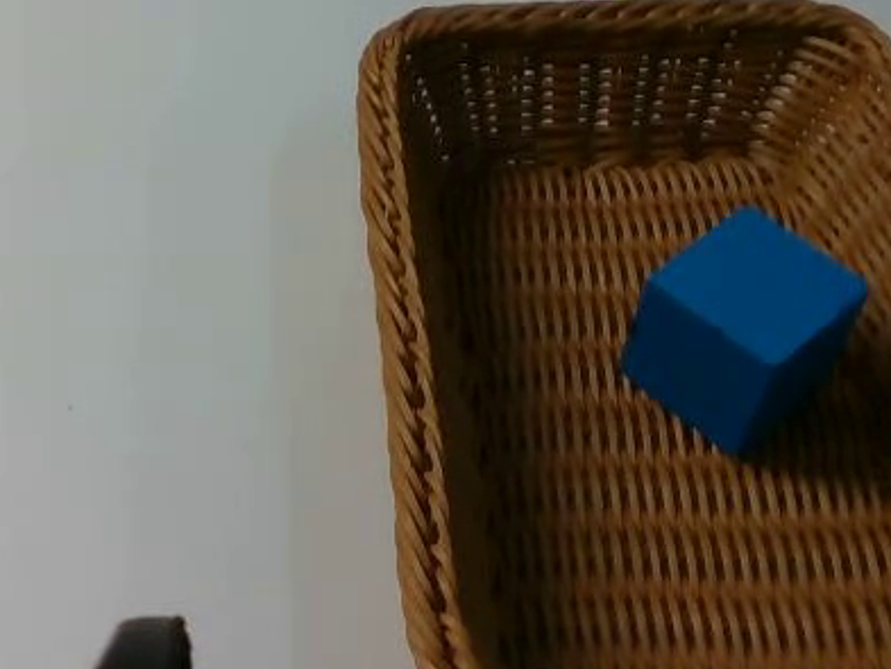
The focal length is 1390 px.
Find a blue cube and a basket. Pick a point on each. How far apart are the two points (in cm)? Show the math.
Blue cube: at (744, 318), depth ≈ 43.2 cm
Basket: at (635, 602), depth ≈ 43.0 cm
Difference across the image ≈ 9.4 cm
Depth difference = 43.2 - 43.0 = 0.2 cm
Distance = √(difference across the image² + depth difference²) = √(9.4² + 0.2²) = 9.4 cm
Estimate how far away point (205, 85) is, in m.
0.61
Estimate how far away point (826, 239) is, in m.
0.52
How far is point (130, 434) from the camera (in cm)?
48.7
